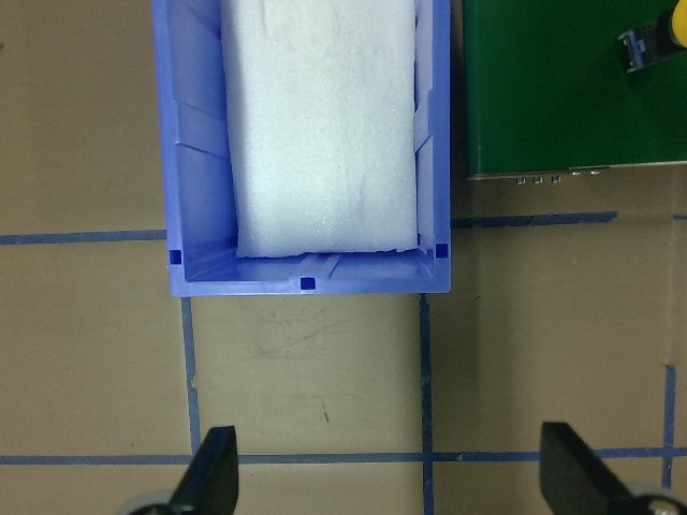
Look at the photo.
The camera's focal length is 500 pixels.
pointing at the white foam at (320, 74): required horizontal and vertical move
3.8 centimetres left, 18.8 centimetres up
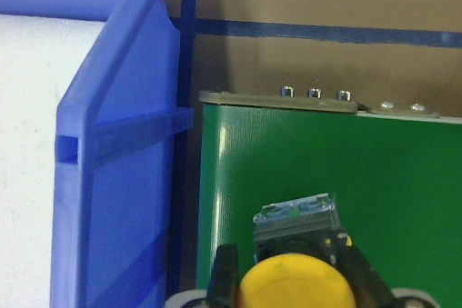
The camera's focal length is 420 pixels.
pointing at the white foam: required horizontal and vertical move
16.5 centimetres left, 8.3 centimetres up
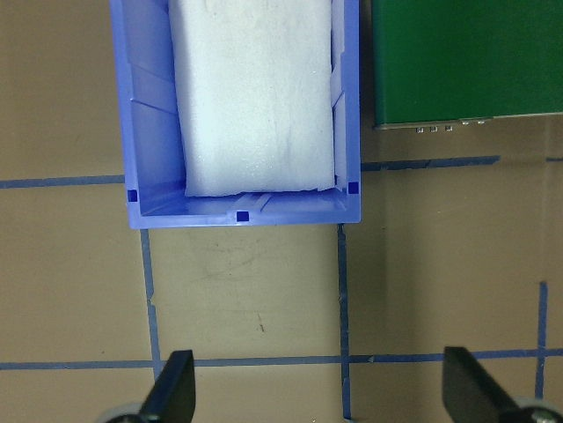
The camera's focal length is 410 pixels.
pointing at the white foam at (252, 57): required horizontal and vertical move
4.8 centimetres left, 19.0 centimetres up
